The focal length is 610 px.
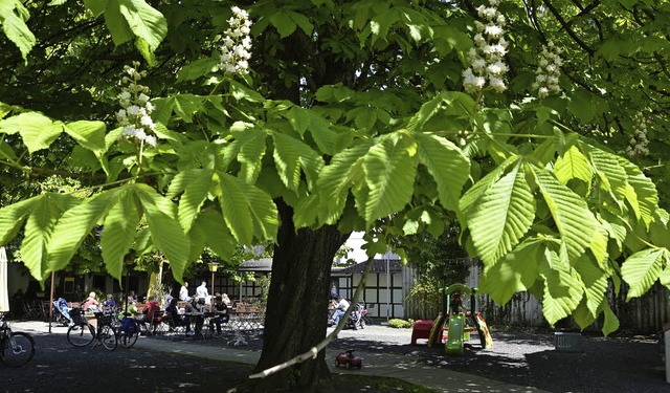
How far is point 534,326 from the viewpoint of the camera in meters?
22.2

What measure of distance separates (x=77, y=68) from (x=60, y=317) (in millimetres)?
19290

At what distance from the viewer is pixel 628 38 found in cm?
504

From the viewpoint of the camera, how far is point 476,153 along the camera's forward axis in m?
2.61

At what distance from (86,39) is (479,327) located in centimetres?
1172

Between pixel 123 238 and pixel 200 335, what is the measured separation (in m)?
18.0

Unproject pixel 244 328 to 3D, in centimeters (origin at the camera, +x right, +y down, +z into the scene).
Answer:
(-329, 480, 2231)

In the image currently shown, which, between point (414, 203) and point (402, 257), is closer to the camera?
point (414, 203)

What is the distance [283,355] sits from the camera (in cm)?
805

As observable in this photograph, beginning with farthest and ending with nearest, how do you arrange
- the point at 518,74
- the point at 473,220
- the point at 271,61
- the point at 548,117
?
the point at 271,61, the point at 518,74, the point at 548,117, the point at 473,220

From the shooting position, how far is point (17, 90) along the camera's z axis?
6414 millimetres

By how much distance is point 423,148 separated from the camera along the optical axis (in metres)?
1.61

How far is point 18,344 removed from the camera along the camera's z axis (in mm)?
12703

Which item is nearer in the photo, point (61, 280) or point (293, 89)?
point (293, 89)

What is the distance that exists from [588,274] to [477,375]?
1057cm

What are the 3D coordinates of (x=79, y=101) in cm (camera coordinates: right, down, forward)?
(-291, -108, 698)

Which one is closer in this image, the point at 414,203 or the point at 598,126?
the point at 414,203

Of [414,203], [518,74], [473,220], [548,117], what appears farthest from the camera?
[518,74]

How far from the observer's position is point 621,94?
7.13 metres

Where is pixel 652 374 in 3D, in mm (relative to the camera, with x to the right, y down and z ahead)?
(6076, 3403, 11734)

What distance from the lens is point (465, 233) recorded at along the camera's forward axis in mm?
2717

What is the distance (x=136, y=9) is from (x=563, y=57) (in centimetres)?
551

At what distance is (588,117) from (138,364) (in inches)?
437
